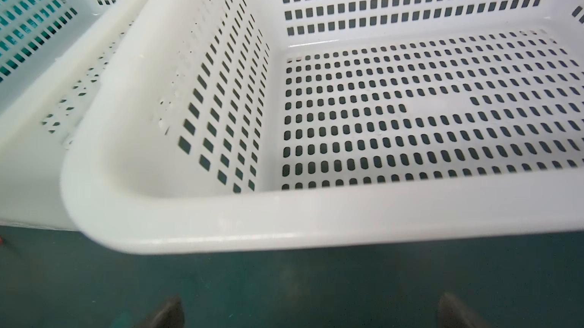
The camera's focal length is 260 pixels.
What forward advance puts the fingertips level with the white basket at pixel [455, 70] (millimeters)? 174 millimeters along the approach axis.
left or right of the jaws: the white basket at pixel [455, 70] The white basket at pixel [455, 70]? right.
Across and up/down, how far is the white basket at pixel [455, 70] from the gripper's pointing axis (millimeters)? The gripper should go 131 millimeters right and 54 millimeters up.
